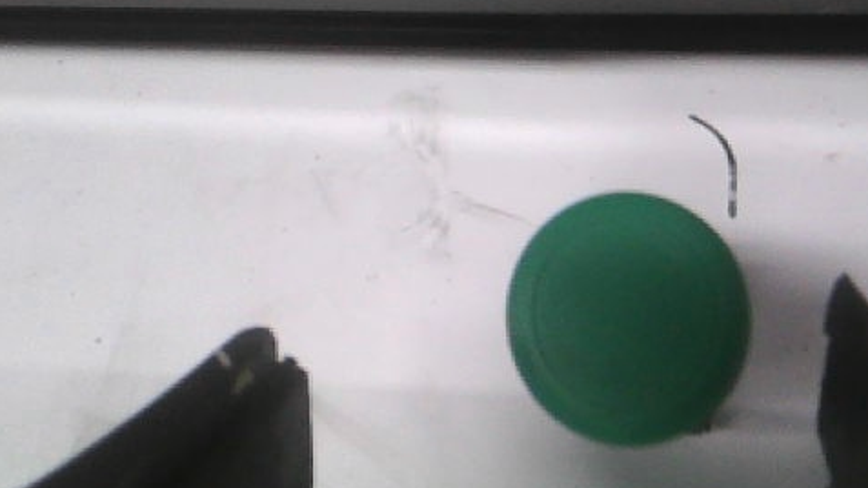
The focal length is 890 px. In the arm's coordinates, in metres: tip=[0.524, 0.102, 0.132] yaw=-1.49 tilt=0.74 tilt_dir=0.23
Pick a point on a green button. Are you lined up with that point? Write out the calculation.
Green button: at (628, 321)
Going straight down, the gripper lands at: (582, 400)
Error right in the picture ≈ 0.008 m
Error up in the picture ≈ 0.011 m
Picture right, in the arm's axes = (cos(yaw), sin(yaw)) = (cos(-1.49), sin(-1.49)) = (0.081, -0.997)
Picture up, in the arm's axes = (-sin(yaw), cos(yaw)) = (0.997, 0.081)
Move = error right · picture right + error up · picture up = 0.008 · (0.081, -0.997) + 0.011 · (0.997, 0.081) = (0.012, -0.007) m
New position = tip + move = (0.524, 0.102) + (0.012, -0.007) = (0.536, 0.095) m
Length of the move = √(0.012² + (-0.007)²) = 0.014 m
Lined up (within 0.02 m)? 0.014 < 0.02, so yes
